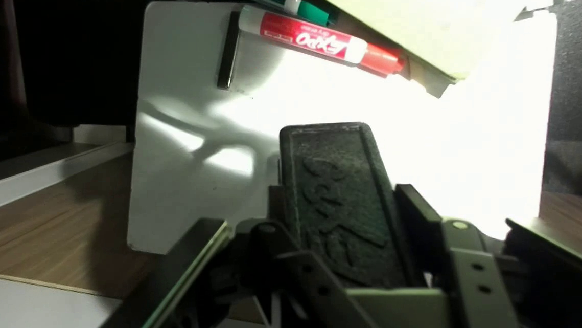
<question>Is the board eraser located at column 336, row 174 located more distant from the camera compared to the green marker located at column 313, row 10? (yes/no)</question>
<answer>no</answer>
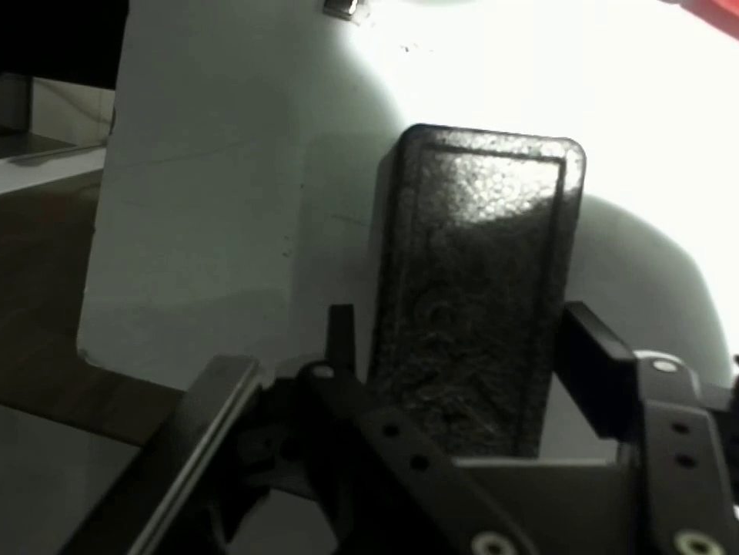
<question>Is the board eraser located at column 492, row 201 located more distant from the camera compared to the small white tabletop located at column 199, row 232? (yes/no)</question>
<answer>no</answer>
